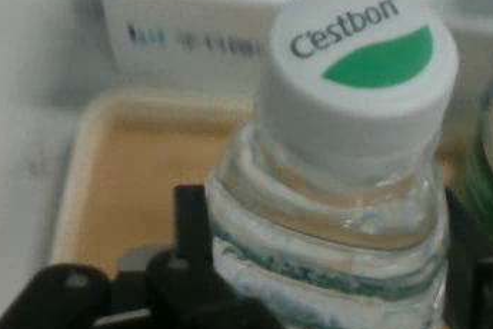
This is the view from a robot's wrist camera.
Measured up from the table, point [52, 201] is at zero centimetres.
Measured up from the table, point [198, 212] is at twenty-four centimetres.
